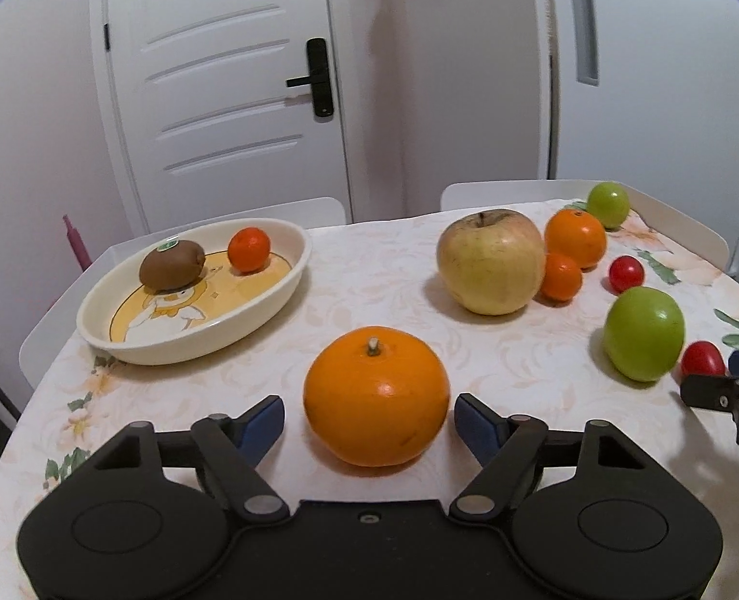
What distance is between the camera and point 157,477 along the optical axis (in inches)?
2.35

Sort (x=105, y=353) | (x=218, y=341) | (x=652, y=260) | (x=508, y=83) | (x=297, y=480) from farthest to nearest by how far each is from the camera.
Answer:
(x=508, y=83)
(x=652, y=260)
(x=105, y=353)
(x=218, y=341)
(x=297, y=480)

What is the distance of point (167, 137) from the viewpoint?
971 mm

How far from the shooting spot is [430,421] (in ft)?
0.404

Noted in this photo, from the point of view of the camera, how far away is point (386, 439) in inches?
4.64

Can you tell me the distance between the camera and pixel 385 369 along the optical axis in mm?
124

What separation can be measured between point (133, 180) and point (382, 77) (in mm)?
907

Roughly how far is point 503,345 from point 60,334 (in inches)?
13.17

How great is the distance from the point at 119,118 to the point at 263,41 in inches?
21.46

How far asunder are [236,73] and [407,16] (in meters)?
0.545

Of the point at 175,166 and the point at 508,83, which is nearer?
the point at 508,83

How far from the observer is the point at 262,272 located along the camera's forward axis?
0.291 meters

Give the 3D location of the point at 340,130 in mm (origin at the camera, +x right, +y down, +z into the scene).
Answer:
(-94, -552, 1081)

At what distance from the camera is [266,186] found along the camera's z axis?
1.135 metres

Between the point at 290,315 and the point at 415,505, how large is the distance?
0.195 metres

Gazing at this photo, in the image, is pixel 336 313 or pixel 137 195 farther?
pixel 137 195

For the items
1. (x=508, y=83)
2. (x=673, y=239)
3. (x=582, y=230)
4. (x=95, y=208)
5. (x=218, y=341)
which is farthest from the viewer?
(x=95, y=208)

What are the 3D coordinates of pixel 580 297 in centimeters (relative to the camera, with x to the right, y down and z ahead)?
(15.5, -0.4, 23.2)

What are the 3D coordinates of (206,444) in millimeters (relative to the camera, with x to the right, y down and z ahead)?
(-42, 36, 80)

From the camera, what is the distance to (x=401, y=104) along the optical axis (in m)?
1.028

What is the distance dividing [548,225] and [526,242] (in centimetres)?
10.5

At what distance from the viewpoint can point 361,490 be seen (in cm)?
13.0

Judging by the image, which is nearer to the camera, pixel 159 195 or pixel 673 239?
pixel 673 239
